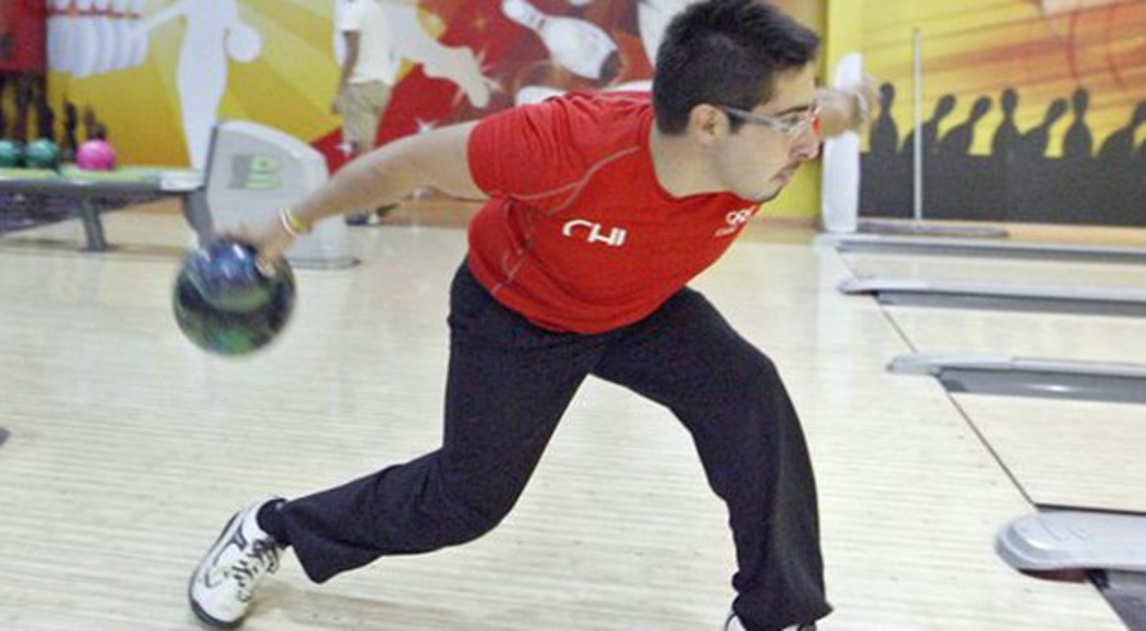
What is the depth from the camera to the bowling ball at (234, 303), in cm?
172.5
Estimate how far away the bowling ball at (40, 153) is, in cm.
525.8
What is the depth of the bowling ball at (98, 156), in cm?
539.8
